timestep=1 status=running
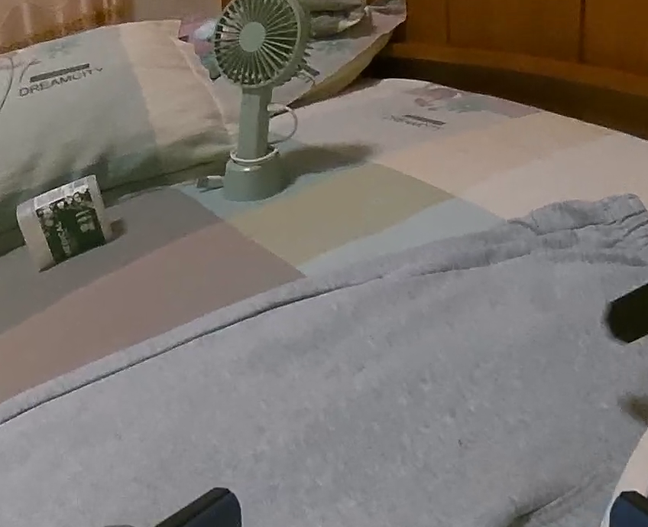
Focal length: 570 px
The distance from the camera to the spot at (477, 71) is 842mm.
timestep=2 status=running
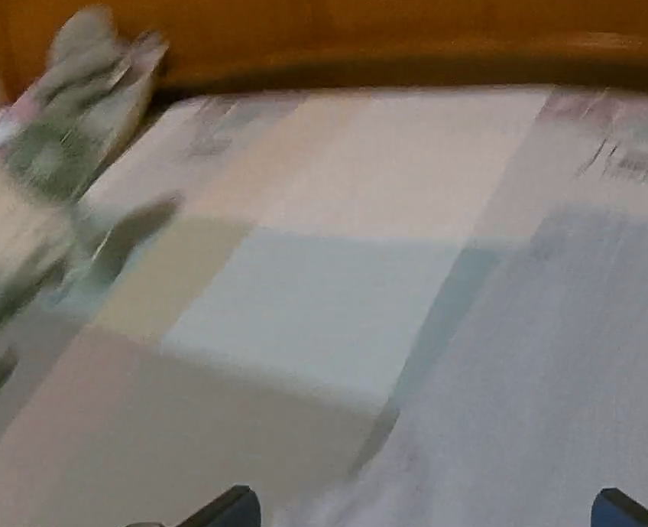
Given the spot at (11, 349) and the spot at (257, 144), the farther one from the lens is the spot at (257, 144).
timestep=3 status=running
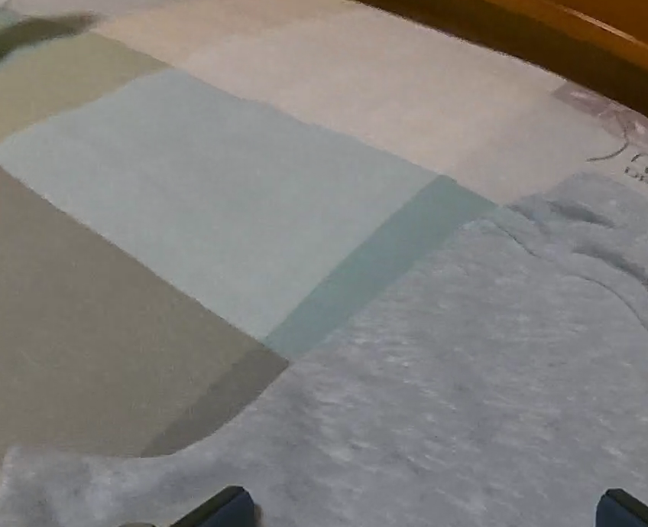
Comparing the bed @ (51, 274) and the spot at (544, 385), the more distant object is the bed @ (51, 274).
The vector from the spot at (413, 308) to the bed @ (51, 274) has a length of 164mm.
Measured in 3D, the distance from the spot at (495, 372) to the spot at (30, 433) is 176mm.
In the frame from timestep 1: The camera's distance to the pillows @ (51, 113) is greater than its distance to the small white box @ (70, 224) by 85mm.
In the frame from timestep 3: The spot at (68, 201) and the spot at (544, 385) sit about 251mm from each other.
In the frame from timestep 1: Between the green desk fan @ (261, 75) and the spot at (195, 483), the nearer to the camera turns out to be the spot at (195, 483).
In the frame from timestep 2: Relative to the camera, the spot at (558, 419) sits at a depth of 325mm.
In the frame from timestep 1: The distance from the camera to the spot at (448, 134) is 681mm.
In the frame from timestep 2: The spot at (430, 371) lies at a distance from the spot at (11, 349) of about 515mm.
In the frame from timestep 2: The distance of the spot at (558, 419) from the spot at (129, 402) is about 355mm.
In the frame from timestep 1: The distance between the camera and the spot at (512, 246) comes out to 414mm.
